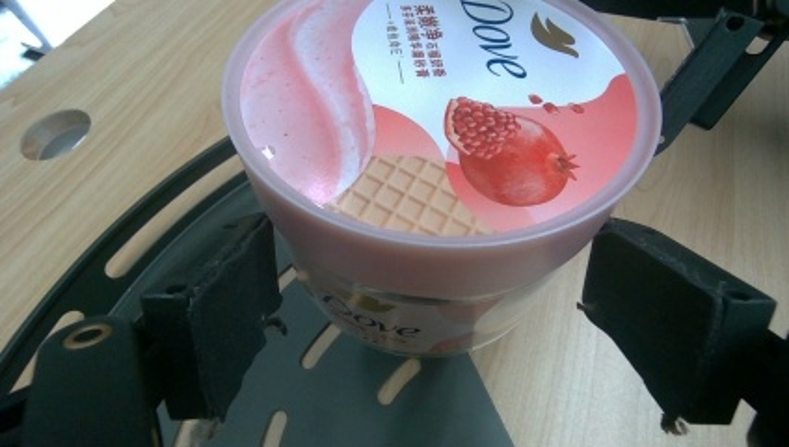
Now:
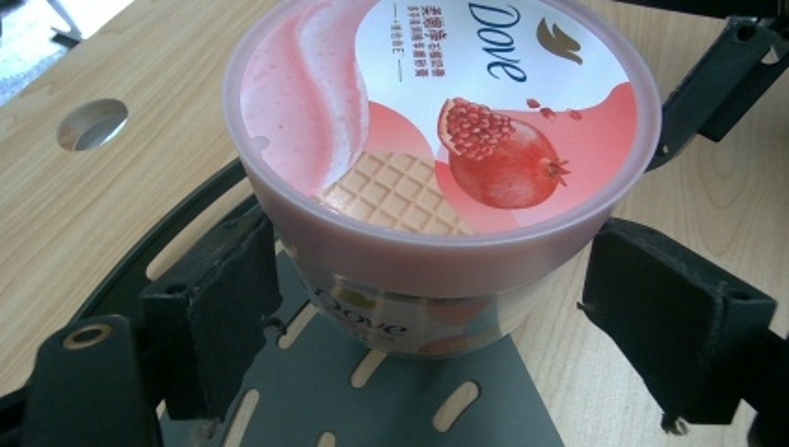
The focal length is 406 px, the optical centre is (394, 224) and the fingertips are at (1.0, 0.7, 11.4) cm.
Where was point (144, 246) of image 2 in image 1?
[99, 246]
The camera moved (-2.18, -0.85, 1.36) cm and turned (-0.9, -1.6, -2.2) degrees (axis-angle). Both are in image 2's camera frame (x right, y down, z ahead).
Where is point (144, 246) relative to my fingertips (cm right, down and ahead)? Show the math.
In image 1: (99, 246)
Lens distortion: small
Corrected for the turn = (99, 246) rotated by (0.9, 1.6, 2.2) degrees = (116, 228)
Disparity in x = 116 - 144 = -28 px
Pixels from centre = 116 - 394 = -278 px
Depth = (focal length * move right - pixels from centre * move ahead) / disparity = (406 * (-2.18) - (-278) * 1.36) / (-28) = (-885.08 - (-378.08)) / (-28) = -507 / (-28) = 18.1 cm
Right of the camera ~ -11.3 cm
Down from the camera ~ 1.0 cm
Offset = (right, down, depth) - fingertips = (-11.3, 1.0, 18.1) - (1.0, 0.7, 11.4) = (-12.3, 0.3, 6.7) cm
If I closed now, would that point be between the fingertips? no
